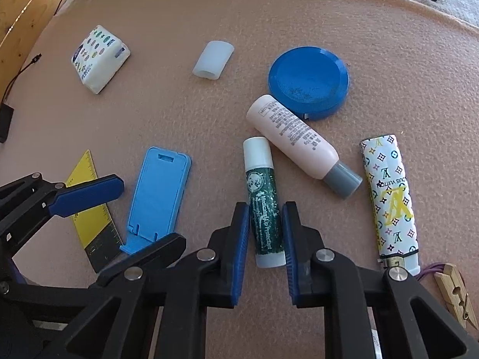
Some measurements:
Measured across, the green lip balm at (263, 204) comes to fifteen millimetres.
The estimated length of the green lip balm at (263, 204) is seventy-one millimetres.
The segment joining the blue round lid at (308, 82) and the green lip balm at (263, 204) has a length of seventy-five millimetres.
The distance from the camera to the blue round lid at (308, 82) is one hundred thirty-seven millimetres.
